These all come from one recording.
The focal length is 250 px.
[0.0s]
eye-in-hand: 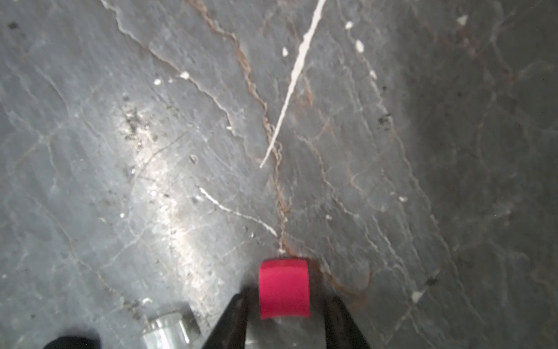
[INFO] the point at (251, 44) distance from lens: 3 in
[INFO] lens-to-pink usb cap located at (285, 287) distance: 4 in
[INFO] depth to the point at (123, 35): 3 in
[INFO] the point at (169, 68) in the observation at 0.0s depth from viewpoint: 3 in
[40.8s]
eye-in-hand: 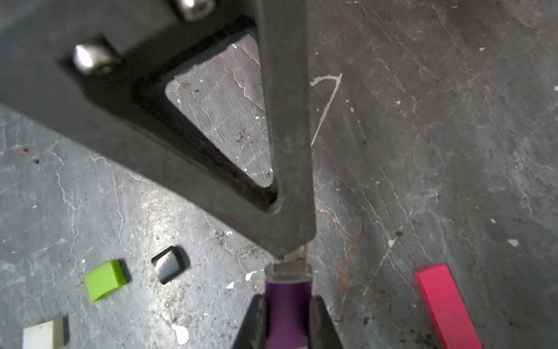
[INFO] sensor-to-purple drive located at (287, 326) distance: 3 in
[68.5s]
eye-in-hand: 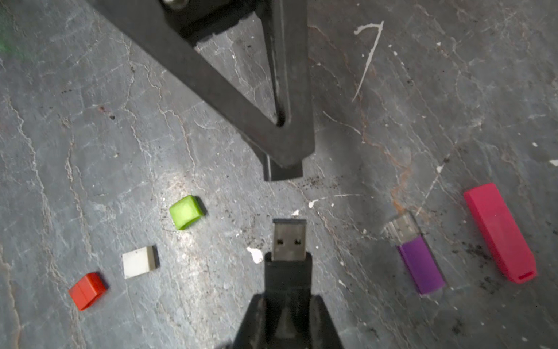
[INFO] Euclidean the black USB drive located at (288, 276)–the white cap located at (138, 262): 5 in
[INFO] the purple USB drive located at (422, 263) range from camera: 6 in
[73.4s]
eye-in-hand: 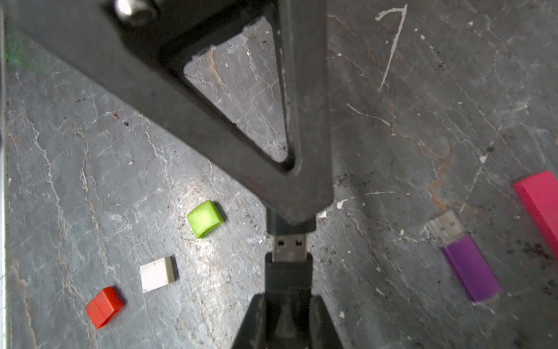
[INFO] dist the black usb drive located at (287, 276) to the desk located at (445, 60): 7 in
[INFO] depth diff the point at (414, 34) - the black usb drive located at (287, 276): 3 in
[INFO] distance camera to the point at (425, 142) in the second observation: 7 in
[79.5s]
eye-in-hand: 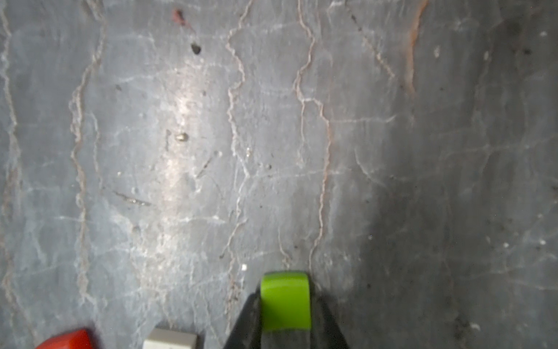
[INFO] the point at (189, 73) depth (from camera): 4 in
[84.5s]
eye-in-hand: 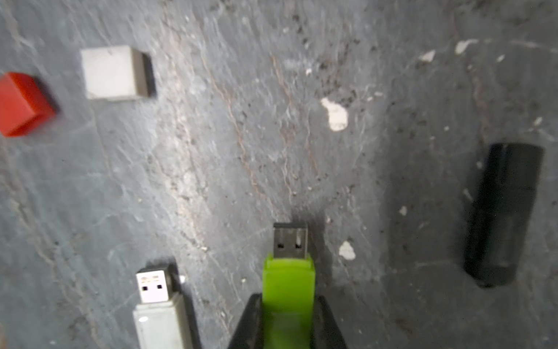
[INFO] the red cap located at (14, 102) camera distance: 4 in
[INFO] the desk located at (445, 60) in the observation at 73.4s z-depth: 7 in
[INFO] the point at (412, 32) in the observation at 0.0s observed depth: 3 in
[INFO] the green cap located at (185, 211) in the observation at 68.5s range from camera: 7 in
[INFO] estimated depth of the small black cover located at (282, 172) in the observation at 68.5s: 4 in
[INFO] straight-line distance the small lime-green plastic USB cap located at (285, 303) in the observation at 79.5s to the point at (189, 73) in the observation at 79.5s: 3 in
